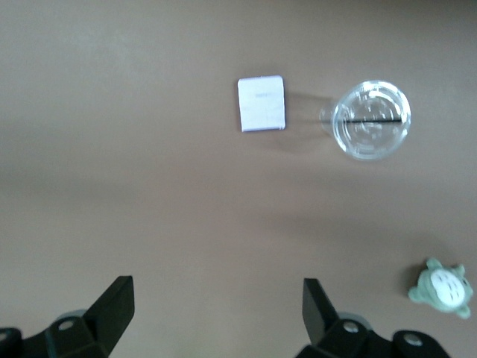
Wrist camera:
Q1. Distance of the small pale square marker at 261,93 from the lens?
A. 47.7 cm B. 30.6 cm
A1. A. 47.7 cm

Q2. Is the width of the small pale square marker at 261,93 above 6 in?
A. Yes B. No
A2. B. No

